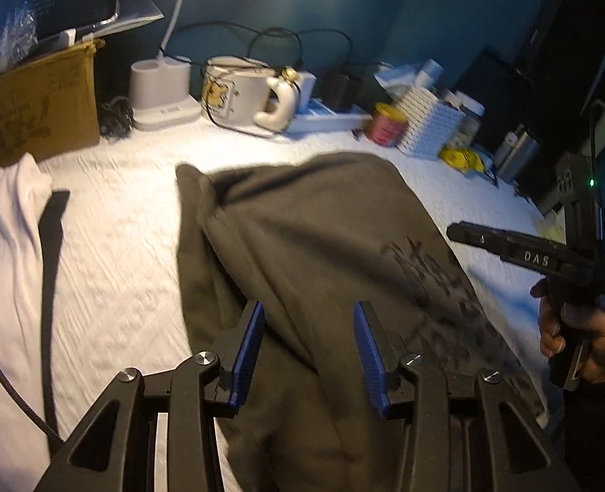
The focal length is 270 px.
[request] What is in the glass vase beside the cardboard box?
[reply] No vase there; it's a white device.
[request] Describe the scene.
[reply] A dark garment lies spread out on a white textured surface, with the jaws of a gripper in the foreground. Along the back are a cardboard box, a mug, cables, a white basket and other small items. At the right, a hand holds another black gripper device.
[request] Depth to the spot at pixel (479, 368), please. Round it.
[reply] 7 inches
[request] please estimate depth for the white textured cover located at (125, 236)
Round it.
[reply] 7 inches
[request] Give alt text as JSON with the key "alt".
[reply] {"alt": "A gripper's view of a dark garment on a white textured surface, with household items behind it and a hand holding a black device at the right."}
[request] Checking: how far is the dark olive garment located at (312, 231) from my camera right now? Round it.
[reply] 8 inches
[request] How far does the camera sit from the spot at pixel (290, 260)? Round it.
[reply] 8 inches
